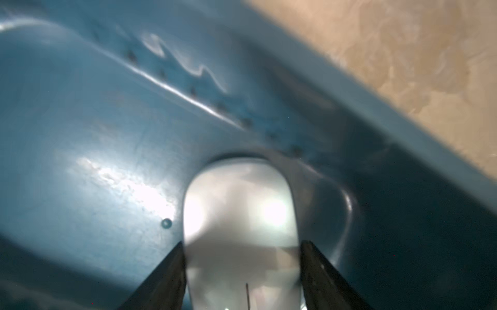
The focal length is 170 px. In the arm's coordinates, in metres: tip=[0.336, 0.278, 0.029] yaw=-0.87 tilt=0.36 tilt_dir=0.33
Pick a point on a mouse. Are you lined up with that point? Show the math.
Mouse: at (242, 211)
Going straight down, the gripper lands at: (246, 252)
Gap right in the picture ≈ -0.004 m
Gap up in the picture ≈ 0.025 m
Picture right, in the arm's axes = (cos(yaw), sin(yaw)) = (cos(-0.87), sin(-0.87)) = (0.645, -0.764)
Picture up, in the arm's axes = (-sin(yaw), cos(yaw)) = (0.764, 0.645)
Move = gap right · picture right + gap up · picture up = -0.004 · (0.645, -0.764) + 0.025 · (0.764, 0.645) = (0.017, 0.019) m
New position = tip + move = (0.336, 0.278) + (0.017, 0.019) = (0.353, 0.297) m
Distance to move = √(0.017² + 0.019²) = 0.025 m
Lined up (within 0.02 m)? 0.025 ≥ 0.02, so no
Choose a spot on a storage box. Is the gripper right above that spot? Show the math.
Storage box: at (80, 113)
Going straight down, the gripper lands at: (246, 252)
Gap right in the picture ≈ -0.083 m
Gap up in the picture ≈ 0.069 m
Picture right, in the arm's axes = (cos(yaw), sin(yaw)) = (cos(-0.87), sin(-0.87)) = (0.645, -0.764)
Picture up, in the arm's axes = (-sin(yaw), cos(yaw)) = (0.764, 0.645)
Move = gap right · picture right + gap up · picture up = -0.083 · (0.645, -0.764) + 0.069 · (0.764, 0.645) = (-0.001, 0.108) m
New position = tip + move = (0.336, 0.278) + (-0.001, 0.108) = (0.335, 0.386) m
Distance to move = √((-0.001)² + 0.108²) = 0.108 m
Lined up (within 0.02 m)? 0.108 ≥ 0.02, so no
